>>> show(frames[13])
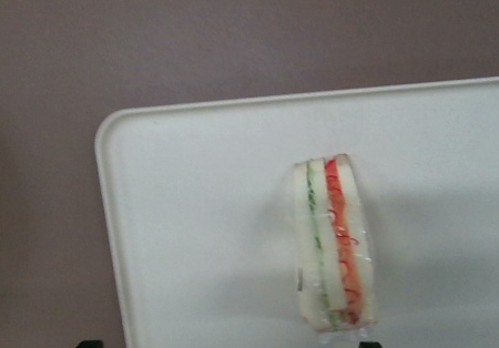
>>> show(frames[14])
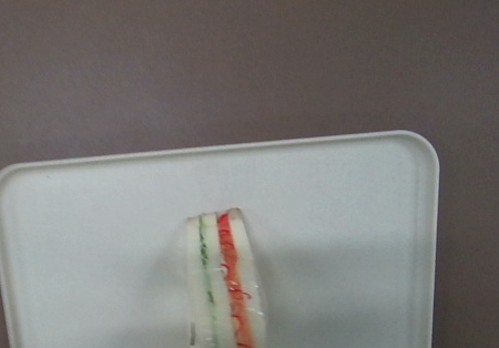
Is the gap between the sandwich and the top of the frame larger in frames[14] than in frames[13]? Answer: yes
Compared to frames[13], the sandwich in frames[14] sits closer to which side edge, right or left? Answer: left
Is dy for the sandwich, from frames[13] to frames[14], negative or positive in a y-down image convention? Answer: positive
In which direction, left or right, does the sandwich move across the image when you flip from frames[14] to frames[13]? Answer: right
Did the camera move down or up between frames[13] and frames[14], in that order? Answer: up
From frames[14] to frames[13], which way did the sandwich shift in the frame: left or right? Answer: right
